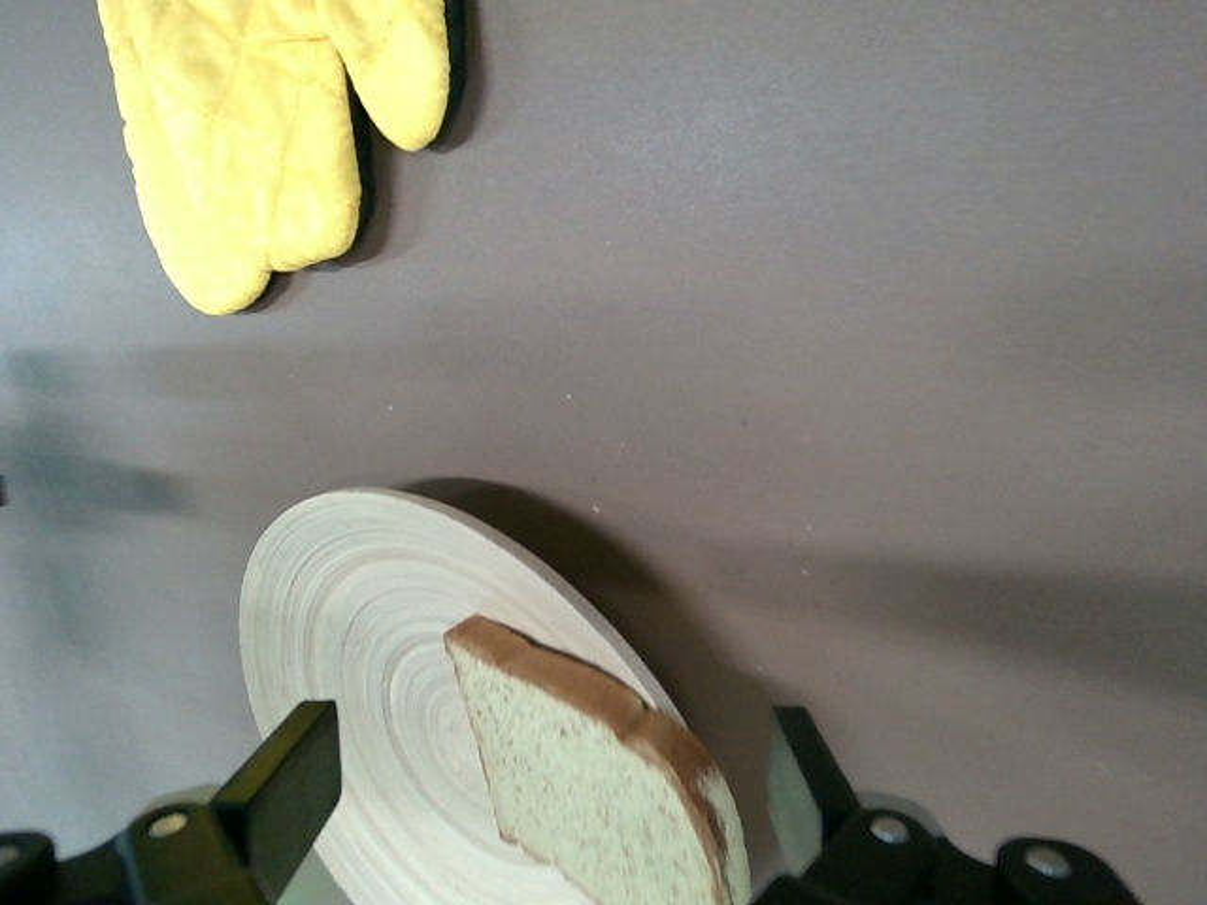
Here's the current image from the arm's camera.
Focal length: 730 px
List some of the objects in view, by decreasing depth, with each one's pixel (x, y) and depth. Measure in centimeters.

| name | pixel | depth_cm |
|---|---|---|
| white round plate | [349, 598] | 37.5 |
| yellow oven mitt | [240, 142] | 30.6 |
| bread slice | [602, 787] | 27.6 |

